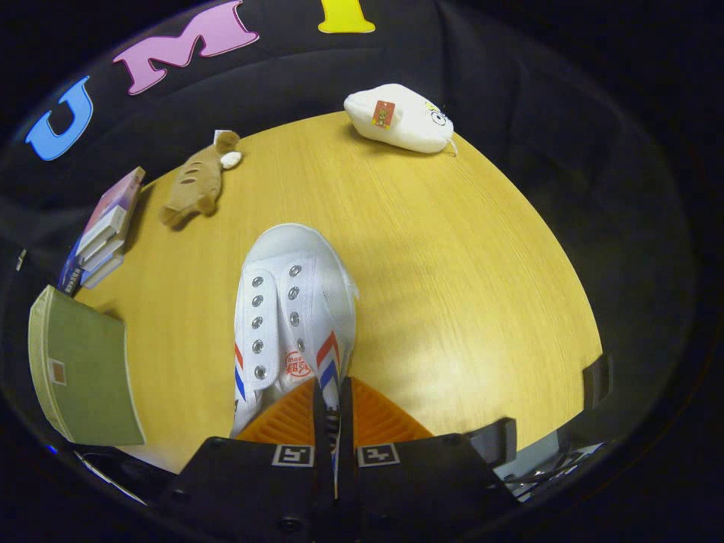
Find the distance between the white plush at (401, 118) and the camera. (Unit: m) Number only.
0.298
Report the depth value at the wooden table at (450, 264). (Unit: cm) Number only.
26.7
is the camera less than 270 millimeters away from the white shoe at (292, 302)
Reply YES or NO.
YES
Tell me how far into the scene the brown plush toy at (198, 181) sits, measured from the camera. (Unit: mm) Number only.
335
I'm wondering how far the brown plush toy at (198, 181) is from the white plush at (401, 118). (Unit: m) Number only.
0.353
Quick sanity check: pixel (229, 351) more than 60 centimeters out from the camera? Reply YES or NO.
NO
